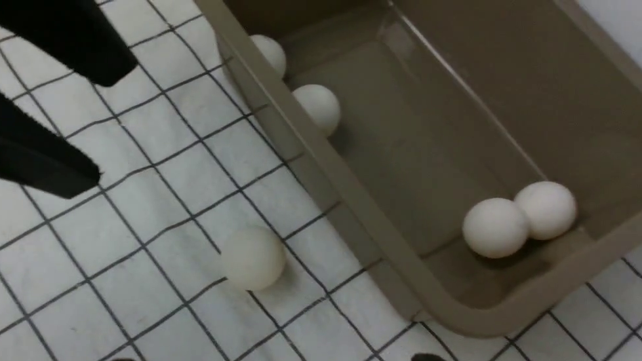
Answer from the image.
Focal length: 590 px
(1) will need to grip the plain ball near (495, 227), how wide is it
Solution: 0.039 m
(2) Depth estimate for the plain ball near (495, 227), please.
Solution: 0.382 m
